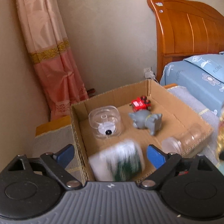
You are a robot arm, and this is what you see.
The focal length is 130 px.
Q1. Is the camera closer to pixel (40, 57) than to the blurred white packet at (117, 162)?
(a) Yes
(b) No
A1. b

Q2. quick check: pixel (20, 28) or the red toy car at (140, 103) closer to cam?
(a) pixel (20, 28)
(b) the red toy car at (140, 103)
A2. b

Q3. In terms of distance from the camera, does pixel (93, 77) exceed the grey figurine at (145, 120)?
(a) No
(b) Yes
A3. b

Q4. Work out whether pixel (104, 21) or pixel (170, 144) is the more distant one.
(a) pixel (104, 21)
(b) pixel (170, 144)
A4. a

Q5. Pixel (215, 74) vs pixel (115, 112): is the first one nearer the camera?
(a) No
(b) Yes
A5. a

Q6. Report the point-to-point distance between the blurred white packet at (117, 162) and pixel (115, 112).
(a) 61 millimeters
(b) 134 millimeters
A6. b

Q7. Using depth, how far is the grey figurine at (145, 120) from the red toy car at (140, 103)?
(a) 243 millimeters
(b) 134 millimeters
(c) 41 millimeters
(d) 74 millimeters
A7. d

